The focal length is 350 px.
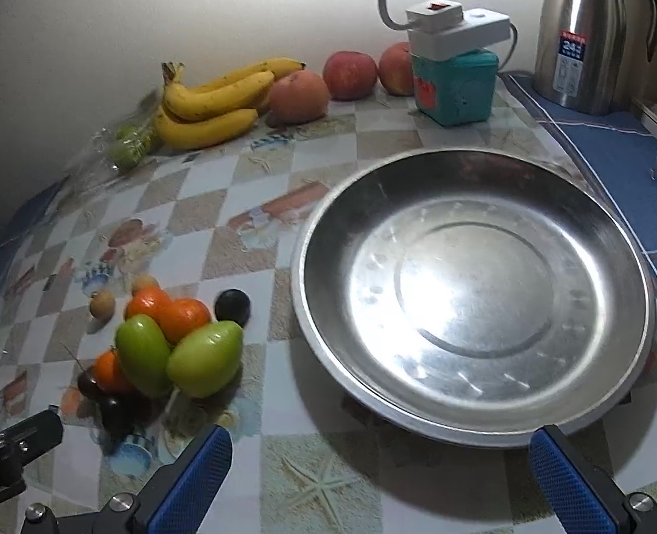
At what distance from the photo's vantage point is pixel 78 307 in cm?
30.1

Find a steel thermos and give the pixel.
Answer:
(590, 26)

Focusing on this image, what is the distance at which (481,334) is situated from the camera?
7.71 inches

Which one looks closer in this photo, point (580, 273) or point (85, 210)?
point (580, 273)

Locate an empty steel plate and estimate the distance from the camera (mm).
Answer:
[475, 294], 215 mm

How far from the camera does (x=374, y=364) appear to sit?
195 mm

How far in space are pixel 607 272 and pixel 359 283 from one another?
0.587ft

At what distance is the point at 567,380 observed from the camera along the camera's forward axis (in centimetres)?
16.1

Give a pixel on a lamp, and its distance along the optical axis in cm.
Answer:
(455, 87), 31.8 cm

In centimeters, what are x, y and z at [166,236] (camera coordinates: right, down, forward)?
(-16.2, -3.5, 32.7)

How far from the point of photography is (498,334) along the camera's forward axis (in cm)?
19.3

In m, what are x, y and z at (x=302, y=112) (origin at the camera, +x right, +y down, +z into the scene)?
(-0.036, -0.189, 0.402)

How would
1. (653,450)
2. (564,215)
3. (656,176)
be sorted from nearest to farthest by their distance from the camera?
(653,450) < (564,215) < (656,176)

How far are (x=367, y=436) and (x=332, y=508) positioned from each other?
4.4 centimetres

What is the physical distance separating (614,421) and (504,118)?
356 millimetres

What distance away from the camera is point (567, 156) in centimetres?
29.7

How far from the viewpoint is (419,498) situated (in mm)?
144

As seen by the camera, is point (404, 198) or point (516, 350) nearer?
point (516, 350)

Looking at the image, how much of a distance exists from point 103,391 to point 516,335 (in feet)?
0.924

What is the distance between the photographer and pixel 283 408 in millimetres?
192
